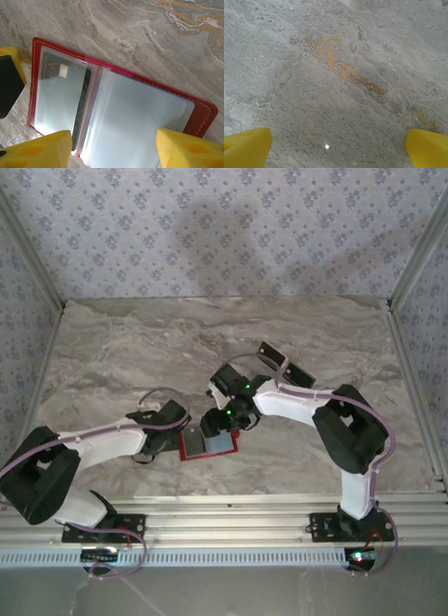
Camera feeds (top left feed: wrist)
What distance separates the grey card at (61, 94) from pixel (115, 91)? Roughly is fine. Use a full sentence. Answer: The segment joining the grey card at (61, 94) and pixel (115, 91) has a length of 0.06 metres.
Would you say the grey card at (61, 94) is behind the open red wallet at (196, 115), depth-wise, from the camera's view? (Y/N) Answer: Y.
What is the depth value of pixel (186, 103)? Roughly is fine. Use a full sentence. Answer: From where the picture was taken, pixel (186, 103) is about 0.09 metres away.
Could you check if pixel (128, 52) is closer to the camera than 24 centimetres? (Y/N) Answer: Y.
